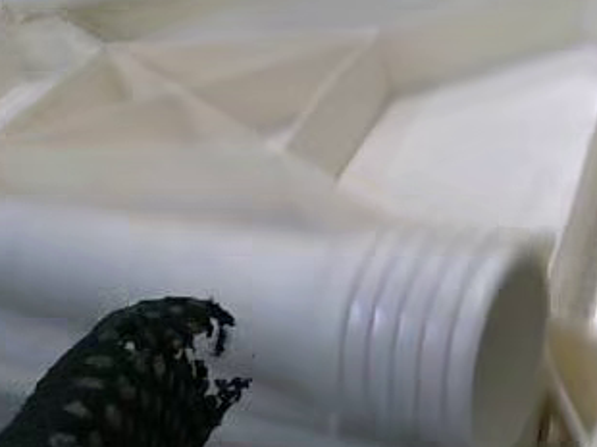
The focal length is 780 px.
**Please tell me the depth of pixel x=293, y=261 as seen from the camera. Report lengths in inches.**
5.6 inches

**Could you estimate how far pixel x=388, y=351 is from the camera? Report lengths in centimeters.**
12.6 centimeters

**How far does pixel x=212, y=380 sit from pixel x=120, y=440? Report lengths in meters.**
0.025 meters

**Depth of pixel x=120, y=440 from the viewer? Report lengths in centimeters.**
7.4 centimeters

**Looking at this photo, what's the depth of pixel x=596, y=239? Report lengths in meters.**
0.223 meters

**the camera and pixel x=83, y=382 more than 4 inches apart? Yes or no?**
No

